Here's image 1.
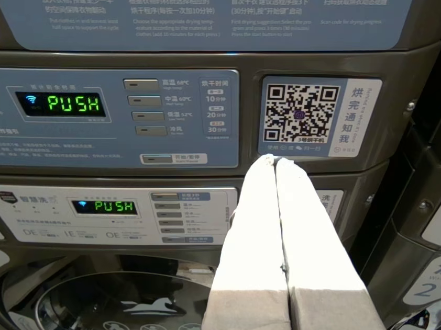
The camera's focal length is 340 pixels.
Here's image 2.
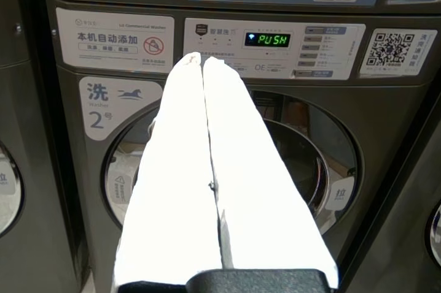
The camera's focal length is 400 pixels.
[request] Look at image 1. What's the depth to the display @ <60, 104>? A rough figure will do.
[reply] Maybe 0.29 m.
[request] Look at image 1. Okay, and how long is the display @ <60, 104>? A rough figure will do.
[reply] I'd put the display @ <60, 104> at 0.07 m.
